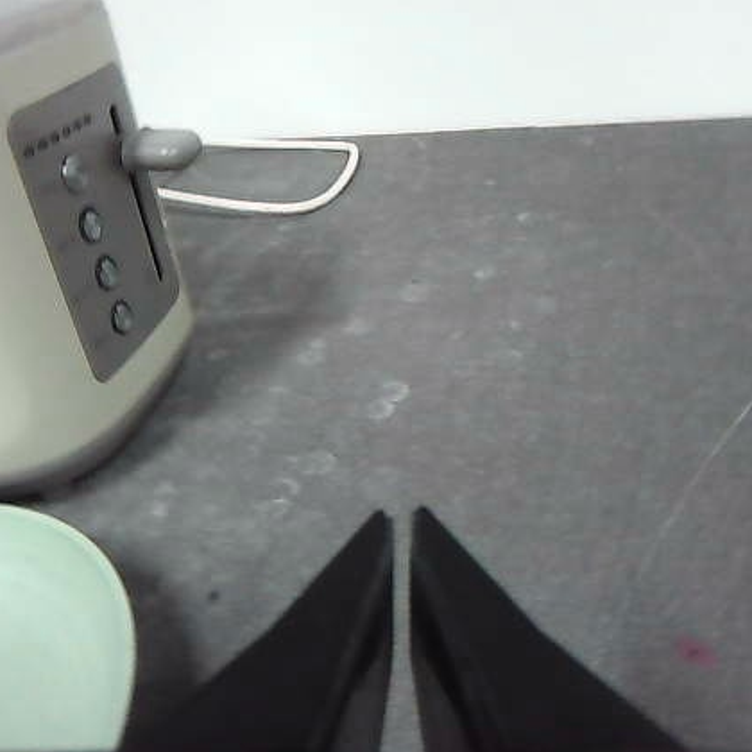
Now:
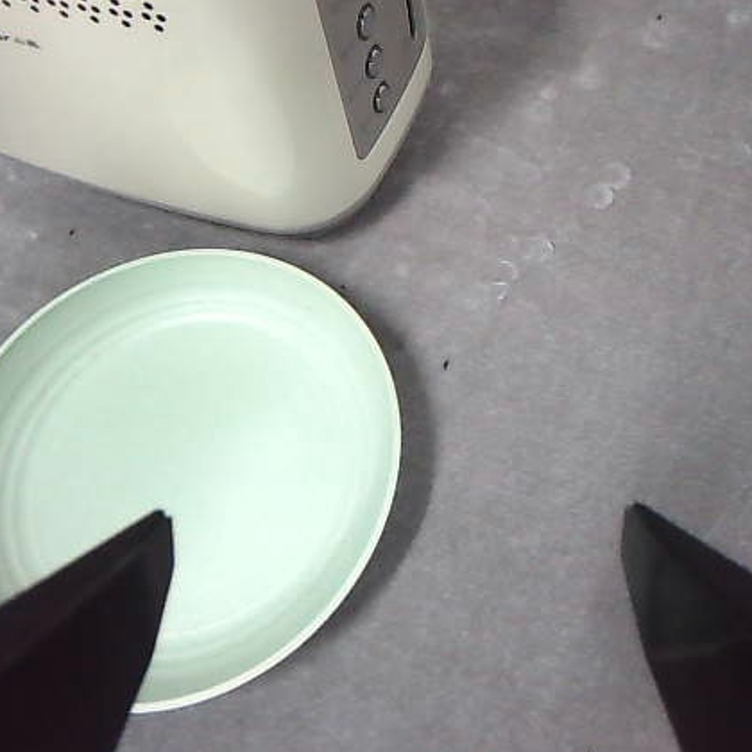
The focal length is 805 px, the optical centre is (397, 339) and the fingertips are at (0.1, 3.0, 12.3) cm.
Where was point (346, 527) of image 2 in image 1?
out of view
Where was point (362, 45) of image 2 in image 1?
[88, 248]
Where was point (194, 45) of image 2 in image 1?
out of view
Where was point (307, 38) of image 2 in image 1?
[11, 213]
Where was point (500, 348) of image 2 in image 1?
[281, 564]
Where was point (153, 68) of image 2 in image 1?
out of view
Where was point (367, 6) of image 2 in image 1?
[91, 209]
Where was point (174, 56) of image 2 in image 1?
out of view
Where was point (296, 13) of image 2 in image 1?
out of view
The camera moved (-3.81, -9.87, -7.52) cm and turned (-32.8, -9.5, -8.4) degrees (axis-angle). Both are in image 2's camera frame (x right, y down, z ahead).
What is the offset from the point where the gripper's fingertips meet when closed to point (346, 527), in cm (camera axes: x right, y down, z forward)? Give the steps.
Same point in image 1: out of view, so can't triangulate
Depth by eye ≈ 33.3 cm
Right of the camera = (x - centre x) * depth / focal length = (346 - 397) * 33.3 / 805 = -2.1 cm
Down from the camera = (y - centre y) * depth / focal length = (527 - 339) * 33.3 / 805 = 7.8 cm
From the fingertips = (right, down, depth) - fingertips = (-2.1, 7.8, 33.3) - (0.1, 3.0, 12.3) = (-2.2, 4.8, 21.0) cm
Is that point where the fingertips would close? no
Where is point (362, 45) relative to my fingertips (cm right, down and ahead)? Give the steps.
Same point in image 1: (88, 248)
Lens distortion: small
Without the rotation = (88, 248) rotated by (32.8, 9.5, 8.4) degrees = (230, -347)
Shift in y = -347 - 45 = -392 px
Pixels from centre = -347 - 339 = -686 px
Depth = (focal length * move down - pixels from centre * move ahead) / shift = (805 * (-9.87) - (-686) * (-7.52)) / (-392) = (-7945.35 - 5158.72) / (-392) = -13104.07 / (-392) = 33.4 cm
Right of the camera = (x - centre x) * depth / focal length = (362 - 397) * 33.4 / 805 = -1.5 cm
Down from the camera = (y - centre y) * depth / focal length = (45 - 339) * 33.4 / 805 = -12.2 cm
From the fingertips = (right, down, depth) - fingertips = (-1.5, -12.2, 33.4) - (0.1, 3.0, 12.3) = (-1.6, -15.2, 21.1) cm
Is that point where the fingertips would close? no
